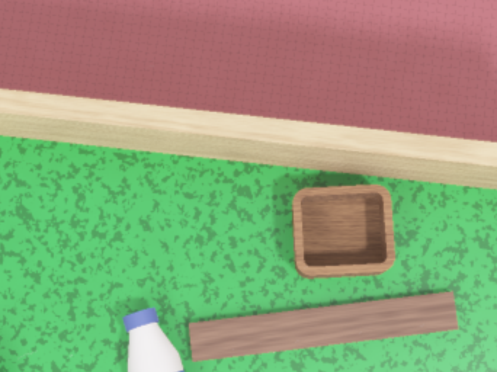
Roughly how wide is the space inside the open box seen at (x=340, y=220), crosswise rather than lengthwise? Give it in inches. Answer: 2.5
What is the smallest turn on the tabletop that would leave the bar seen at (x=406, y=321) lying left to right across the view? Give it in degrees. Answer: 7
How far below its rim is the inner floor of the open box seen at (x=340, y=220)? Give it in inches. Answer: 1.7
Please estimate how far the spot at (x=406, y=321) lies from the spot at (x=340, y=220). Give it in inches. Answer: 4.3
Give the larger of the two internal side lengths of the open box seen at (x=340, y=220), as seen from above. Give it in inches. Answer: 2.9
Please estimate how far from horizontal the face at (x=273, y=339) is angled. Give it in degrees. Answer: 0
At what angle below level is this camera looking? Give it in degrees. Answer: 82
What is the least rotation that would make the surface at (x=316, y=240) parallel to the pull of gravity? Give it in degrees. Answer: 90
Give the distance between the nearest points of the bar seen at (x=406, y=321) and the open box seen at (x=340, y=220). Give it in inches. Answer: 0.9
